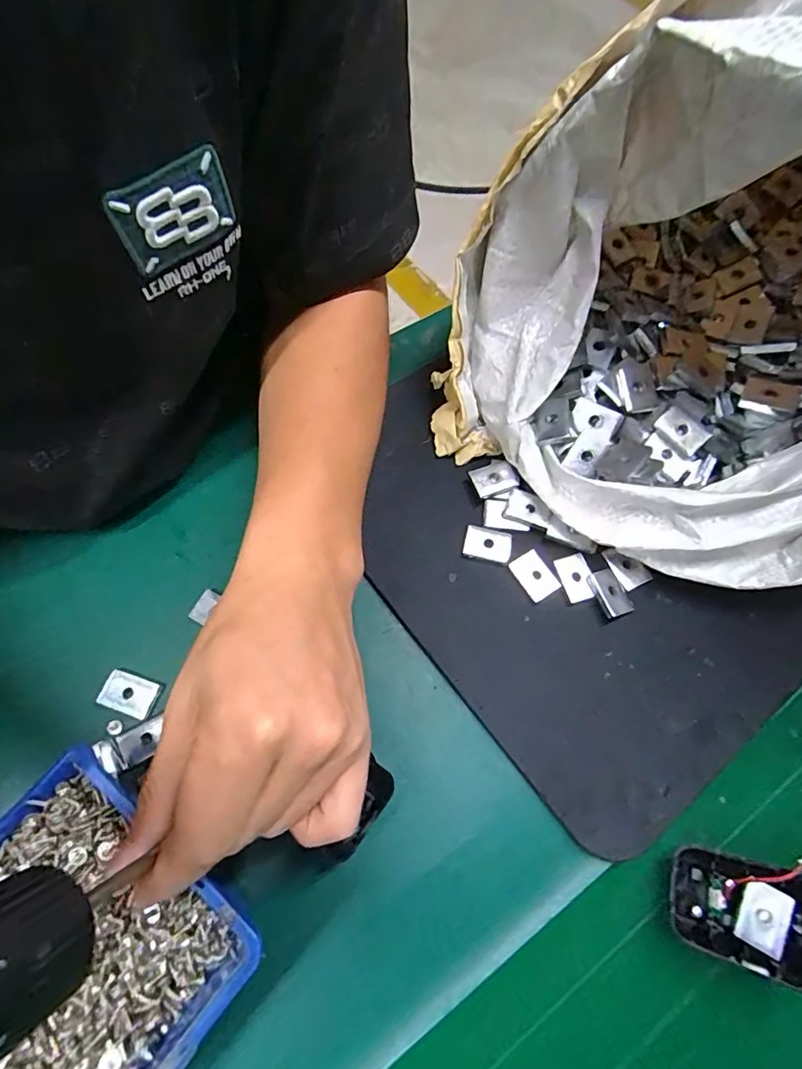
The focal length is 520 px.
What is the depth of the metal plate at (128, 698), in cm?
28.0
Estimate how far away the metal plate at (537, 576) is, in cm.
31.0
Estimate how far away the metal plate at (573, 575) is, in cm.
30.9
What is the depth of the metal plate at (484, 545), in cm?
31.7
